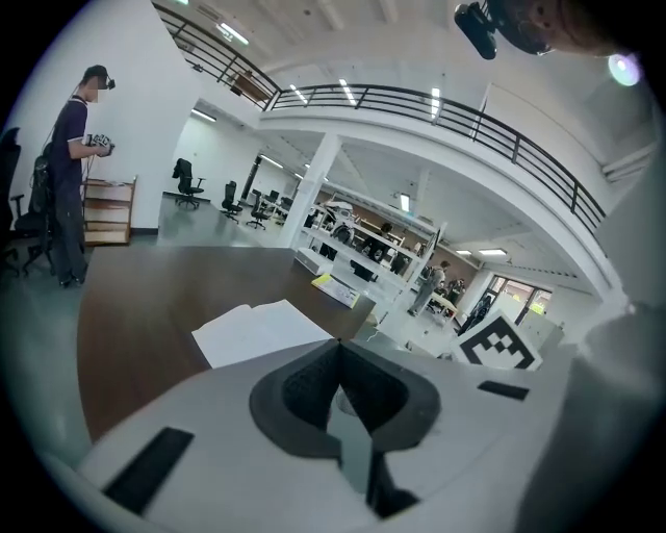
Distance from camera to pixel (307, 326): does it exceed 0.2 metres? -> yes
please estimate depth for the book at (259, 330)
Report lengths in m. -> 0.41
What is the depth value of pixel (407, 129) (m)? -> 1.65
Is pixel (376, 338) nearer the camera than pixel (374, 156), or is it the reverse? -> pixel (376, 338)
